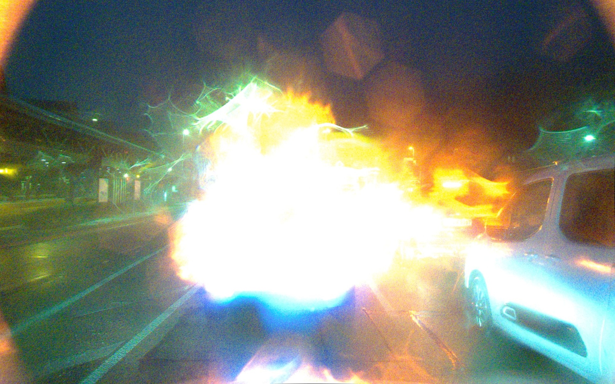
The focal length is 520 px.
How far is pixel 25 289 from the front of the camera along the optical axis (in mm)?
7940

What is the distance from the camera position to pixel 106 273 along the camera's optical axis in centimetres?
934

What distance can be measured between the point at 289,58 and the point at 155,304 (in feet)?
12.1

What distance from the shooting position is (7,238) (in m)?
14.7

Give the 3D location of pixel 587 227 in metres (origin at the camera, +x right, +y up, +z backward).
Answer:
(1.95, -0.26, -3.67)

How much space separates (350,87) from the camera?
162 feet

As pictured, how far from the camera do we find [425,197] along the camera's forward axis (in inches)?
386

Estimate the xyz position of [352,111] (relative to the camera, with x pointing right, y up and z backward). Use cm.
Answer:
(381, 711, -4961)

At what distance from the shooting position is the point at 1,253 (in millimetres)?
12239

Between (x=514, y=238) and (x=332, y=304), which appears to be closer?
(x=514, y=238)

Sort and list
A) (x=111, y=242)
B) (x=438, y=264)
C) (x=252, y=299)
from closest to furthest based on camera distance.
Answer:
1. (x=252, y=299)
2. (x=438, y=264)
3. (x=111, y=242)

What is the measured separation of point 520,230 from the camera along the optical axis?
15.6 feet

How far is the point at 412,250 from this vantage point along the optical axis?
9984 millimetres

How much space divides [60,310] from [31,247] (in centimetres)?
833

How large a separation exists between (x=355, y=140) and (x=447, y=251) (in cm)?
4073

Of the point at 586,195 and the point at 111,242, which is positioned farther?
the point at 111,242

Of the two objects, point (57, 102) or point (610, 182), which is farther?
point (57, 102)

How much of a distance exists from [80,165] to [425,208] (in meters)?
23.1

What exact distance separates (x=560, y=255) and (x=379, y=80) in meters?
46.5

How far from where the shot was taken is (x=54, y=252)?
41.6ft

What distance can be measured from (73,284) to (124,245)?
257 inches

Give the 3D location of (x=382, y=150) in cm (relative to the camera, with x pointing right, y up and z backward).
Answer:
(677, 356, -4978)

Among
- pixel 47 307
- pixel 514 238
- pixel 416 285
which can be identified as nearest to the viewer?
pixel 514 238
